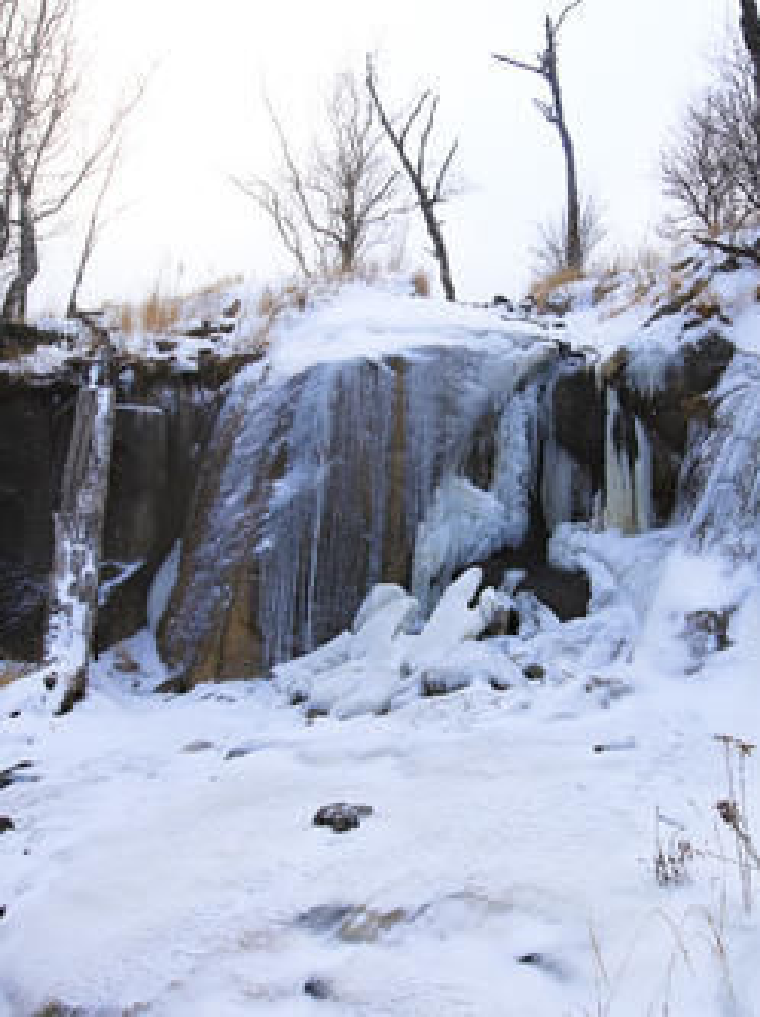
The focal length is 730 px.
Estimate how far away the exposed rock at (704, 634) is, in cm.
446.5
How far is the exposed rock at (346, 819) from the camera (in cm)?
281.8
